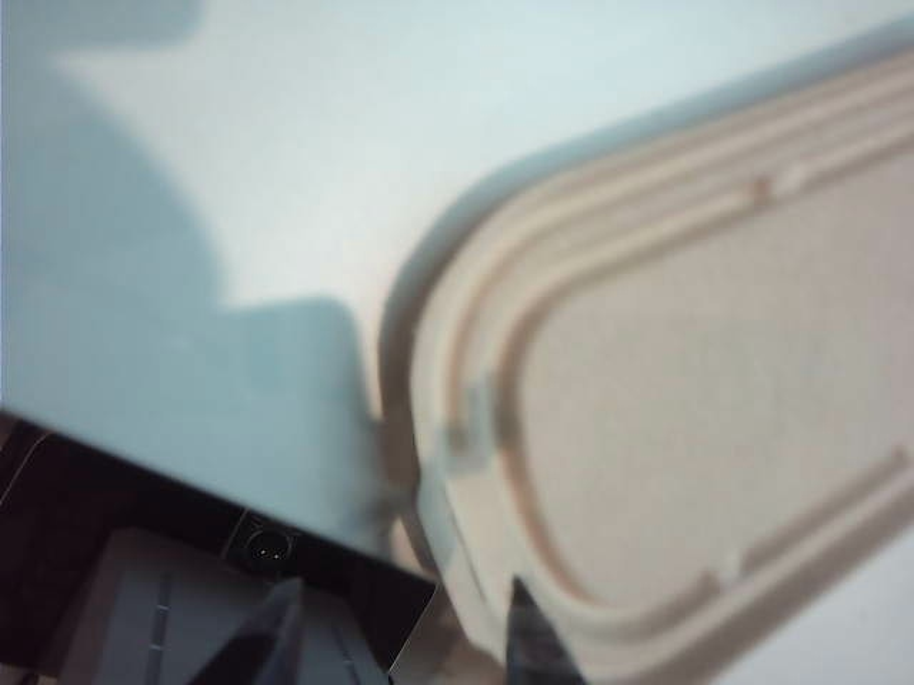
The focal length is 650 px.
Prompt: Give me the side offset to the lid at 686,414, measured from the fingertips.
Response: It's 2.4 in to the right.

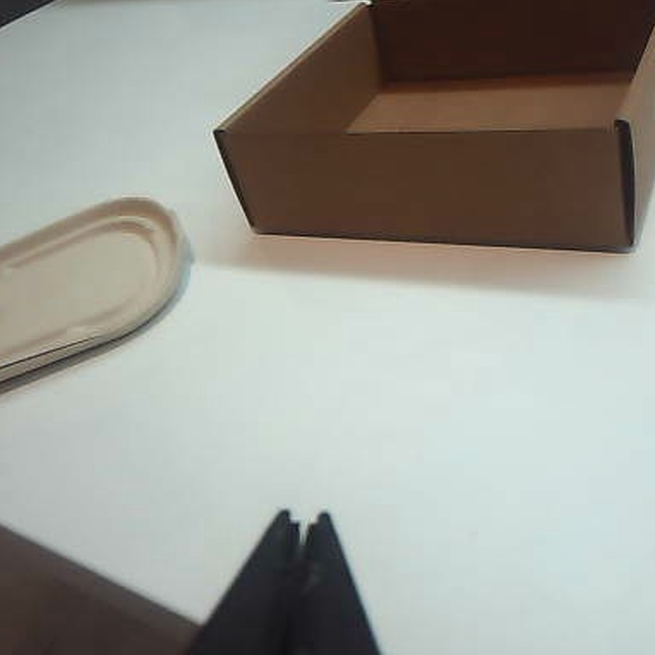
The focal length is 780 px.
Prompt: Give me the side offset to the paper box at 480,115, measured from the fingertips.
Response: It's 2.5 in to the right.

